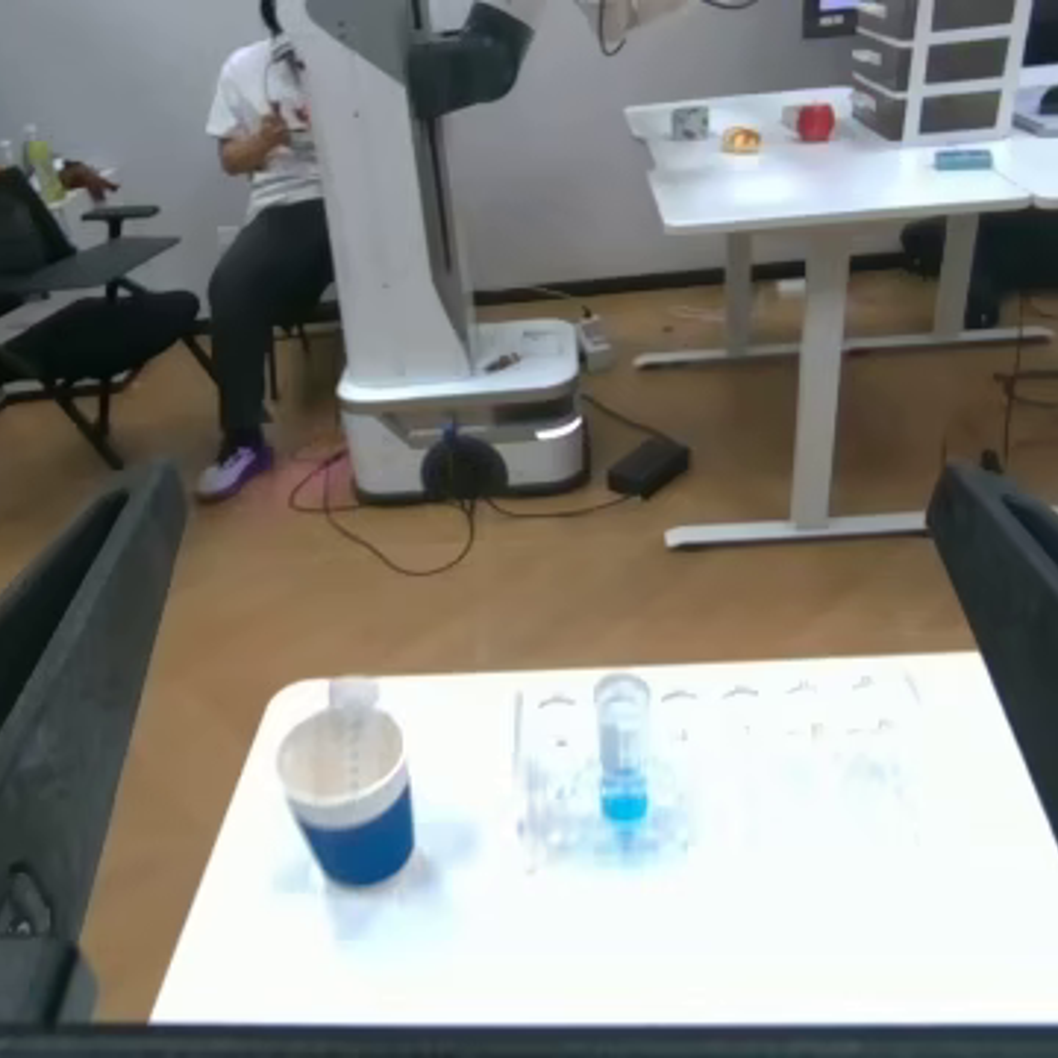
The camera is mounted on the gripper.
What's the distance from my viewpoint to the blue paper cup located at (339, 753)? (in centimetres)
around 54.1 cm

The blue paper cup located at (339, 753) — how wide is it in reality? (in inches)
around 2.6 in

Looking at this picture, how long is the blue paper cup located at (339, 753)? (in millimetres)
around 104 mm

